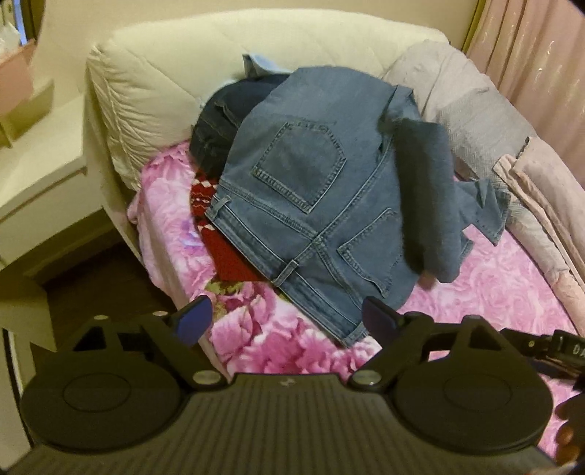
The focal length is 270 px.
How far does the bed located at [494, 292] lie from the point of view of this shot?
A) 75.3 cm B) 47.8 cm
B) 47.8 cm
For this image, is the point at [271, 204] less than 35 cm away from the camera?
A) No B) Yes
A) No
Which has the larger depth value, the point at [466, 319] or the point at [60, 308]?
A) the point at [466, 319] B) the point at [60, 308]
B) the point at [60, 308]
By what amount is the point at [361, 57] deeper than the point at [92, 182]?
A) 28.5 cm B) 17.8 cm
A) 28.5 cm
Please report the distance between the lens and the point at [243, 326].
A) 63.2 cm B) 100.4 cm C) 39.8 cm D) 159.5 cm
C) 39.8 cm
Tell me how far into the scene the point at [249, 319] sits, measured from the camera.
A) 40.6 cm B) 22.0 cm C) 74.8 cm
A) 40.6 cm
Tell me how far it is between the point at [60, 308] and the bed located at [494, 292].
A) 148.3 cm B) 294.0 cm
A) 148.3 cm
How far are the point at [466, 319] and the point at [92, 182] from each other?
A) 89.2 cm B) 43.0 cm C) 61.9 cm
C) 61.9 cm
